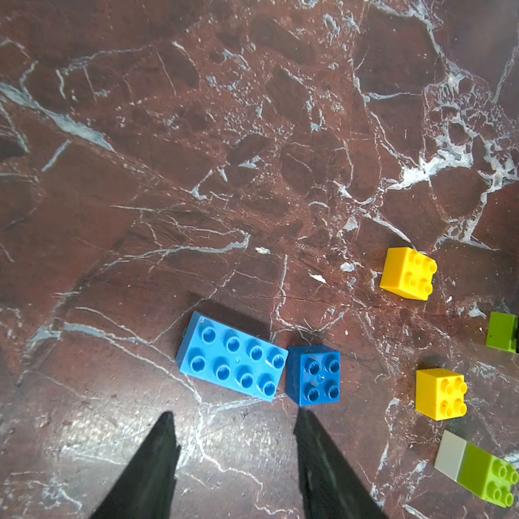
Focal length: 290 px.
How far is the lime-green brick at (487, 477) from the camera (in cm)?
21.6
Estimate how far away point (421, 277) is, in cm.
22.8
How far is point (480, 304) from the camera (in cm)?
28.0
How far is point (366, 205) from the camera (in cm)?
23.4
